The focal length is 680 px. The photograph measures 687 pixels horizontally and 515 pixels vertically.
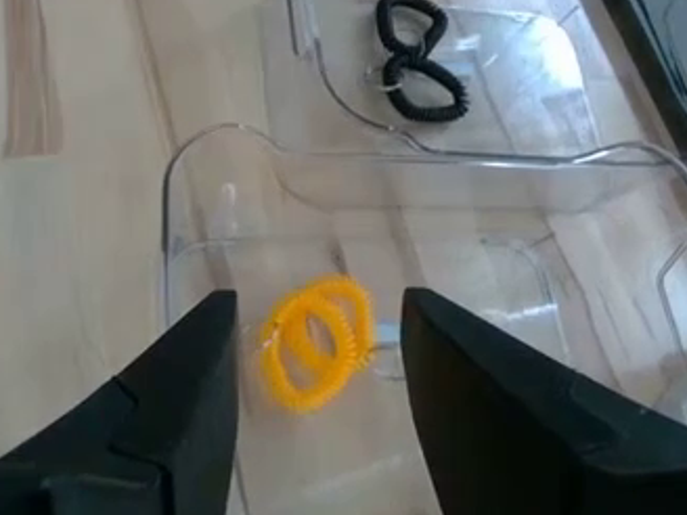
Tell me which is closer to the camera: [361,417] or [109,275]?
[109,275]

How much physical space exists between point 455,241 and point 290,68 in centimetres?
14.3

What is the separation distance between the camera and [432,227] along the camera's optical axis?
0.406 metres

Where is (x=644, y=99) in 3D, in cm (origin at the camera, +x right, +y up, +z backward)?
(21.3, 11.4, -50.4)

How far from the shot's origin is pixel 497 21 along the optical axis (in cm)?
47.9

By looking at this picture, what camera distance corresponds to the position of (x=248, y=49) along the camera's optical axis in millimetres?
398

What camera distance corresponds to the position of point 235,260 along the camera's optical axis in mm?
355

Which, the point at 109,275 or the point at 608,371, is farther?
the point at 608,371

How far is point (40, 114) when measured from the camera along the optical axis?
1.113 feet

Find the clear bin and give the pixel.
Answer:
(229, 195)

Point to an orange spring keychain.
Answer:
[317,342]

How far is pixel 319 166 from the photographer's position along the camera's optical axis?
0.391 metres

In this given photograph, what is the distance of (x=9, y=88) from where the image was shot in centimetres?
33.7

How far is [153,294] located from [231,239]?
0.166 ft

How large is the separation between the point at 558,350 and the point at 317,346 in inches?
5.93

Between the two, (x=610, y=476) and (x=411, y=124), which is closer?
(x=610, y=476)

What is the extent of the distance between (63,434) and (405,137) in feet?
1.222

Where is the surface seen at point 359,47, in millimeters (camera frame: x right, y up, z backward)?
(9, 134, -429)

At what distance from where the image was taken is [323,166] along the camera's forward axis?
1.285 ft
